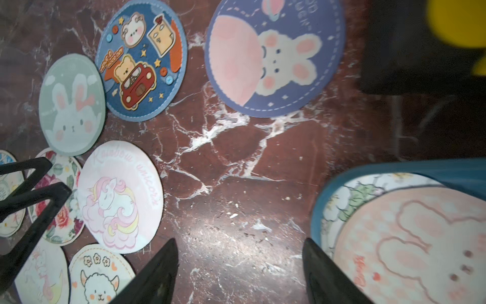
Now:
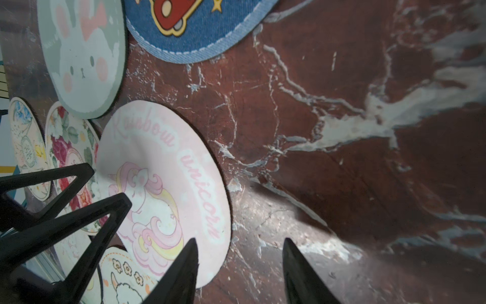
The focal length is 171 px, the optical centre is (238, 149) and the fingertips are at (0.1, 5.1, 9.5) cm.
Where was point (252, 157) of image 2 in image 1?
[169, 159]
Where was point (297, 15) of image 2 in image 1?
[179, 104]
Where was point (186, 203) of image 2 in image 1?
[139, 191]
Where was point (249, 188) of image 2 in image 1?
[169, 173]
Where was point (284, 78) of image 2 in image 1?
[178, 125]
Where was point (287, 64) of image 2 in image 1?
[178, 120]
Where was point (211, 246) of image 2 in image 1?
[153, 211]
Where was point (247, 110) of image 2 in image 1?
[166, 139]
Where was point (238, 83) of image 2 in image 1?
[161, 128]
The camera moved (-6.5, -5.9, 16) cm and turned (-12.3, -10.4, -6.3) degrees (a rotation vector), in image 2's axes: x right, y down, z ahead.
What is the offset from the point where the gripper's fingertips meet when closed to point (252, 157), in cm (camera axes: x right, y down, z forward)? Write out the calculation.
Match in image 1: (169, 159)
Lens distortion: small
Corrected for the turn = (169, 159) rotated by (12.3, 10.4, 6.3) degrees = (204, 117)
Parallax in x = 204 - 252 = -48 px
Pixels from centre = 204 - 238 = -34 px
Depth = (focal length · move right - pixels from centre · move ahead) / parallax = (171 · (-6.5) - (-34) · 16) / (-48) = (-1111.5 - (-544)) / (-48) = -567.5 / (-48) = 11.8 cm
Right of the camera = (x - centre x) · depth / focal length = (252 - 238) · 11.8 / 171 = 1.0 cm
Down from the camera = (y - centre y) · depth / focal length = (157 - 149) · 11.8 / 171 = 0.6 cm
Offset = (right, down, depth) - fingertips = (1.0, 0.6, 11.8) - (0.1, 5.1, 9.5) = (0.9, -4.5, 2.3) cm
If I closed now, would that point be between the fingertips? no
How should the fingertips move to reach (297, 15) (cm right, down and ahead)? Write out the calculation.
Match in image 1: (179, 104)
Lens distortion: small
Corrected for the turn = (179, 104) rotated by (12.3, 10.4, 6.3) degrees = (216, 60)
Parallax in x = 216 - 297 = -81 px
Pixels from centre = 216 - 238 = -22 px
Depth = (focal length · move right - pixels from centre · move ahead) / parallax = (171 · (-6.5) - (-22) · 16) / (-81) = (-1111.5 - (-352)) / (-81) = -759.5 / (-81) = 9.4 cm
Right of the camera ≈ 3.2 cm
Down from the camera ≈ -6.9 cm
Offset = (right, down, depth) - fingertips = (3.2, -6.9, 9.4) - (0.1, 5.1, 9.5) = (3.1, -12.0, -0.1) cm
If I closed now, would that point be between the fingertips? no
